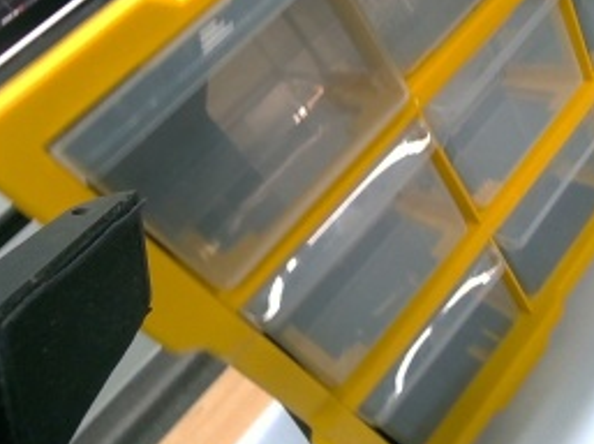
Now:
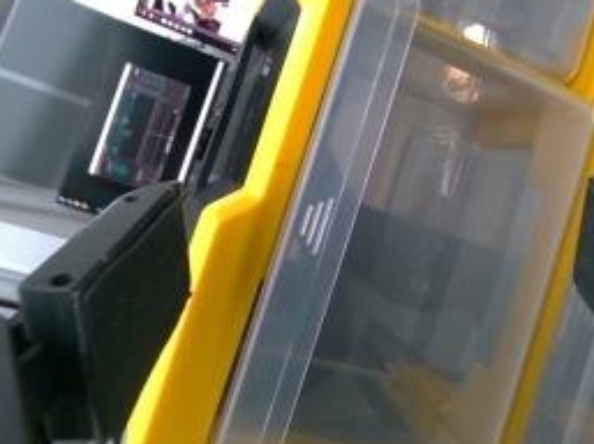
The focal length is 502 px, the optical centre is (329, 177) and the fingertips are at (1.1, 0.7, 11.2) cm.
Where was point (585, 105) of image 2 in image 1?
[407, 93]
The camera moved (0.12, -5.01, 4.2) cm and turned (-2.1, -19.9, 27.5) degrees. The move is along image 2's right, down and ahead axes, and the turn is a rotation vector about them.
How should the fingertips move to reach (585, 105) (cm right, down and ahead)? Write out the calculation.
Match in image 1: (407, 93)
Lens distortion: small
Without the rotation = (407, 93) rotated by (2.1, 19.9, -27.5) degrees = (537, -10)
Shift in y = -10 - 105 = -115 px
Pixels from centre = -10 - 177 = -187 px
Depth = (focal length × move down - pixels from centre × move ahead) / shift = (502 × (-5.01) - (-187) × 4.2) / (-115) = (-2515.02 - (-785.4)) / (-115) = -1729.62 / (-115) = 15.0 cm
Right of the camera = (x - centre x) × depth / focal length = (585 - 329) × 15.0 / 502 = 7.6 cm
Down from the camera = (y - centre y) × depth / focal length = (105 - 177) × 15.0 / 502 = -2.2 cm
From the fingertips = (right, down, depth) - fingertips = (7.6, -2.2, 15.0) - (1.1, 0.7, 11.2) = (6.5, -2.9, 3.8) cm
Between the fingers? no
